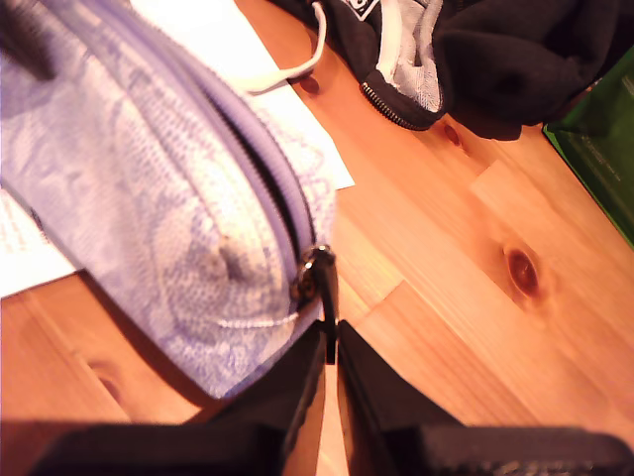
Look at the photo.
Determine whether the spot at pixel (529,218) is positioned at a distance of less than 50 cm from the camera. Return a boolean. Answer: true
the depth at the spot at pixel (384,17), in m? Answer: about 0.332 m
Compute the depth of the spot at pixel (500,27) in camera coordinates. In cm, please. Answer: about 29.3 cm
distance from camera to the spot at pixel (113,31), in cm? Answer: about 12.6 cm
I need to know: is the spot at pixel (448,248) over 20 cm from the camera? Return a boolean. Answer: true
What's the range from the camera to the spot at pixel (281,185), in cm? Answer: about 11.1 cm
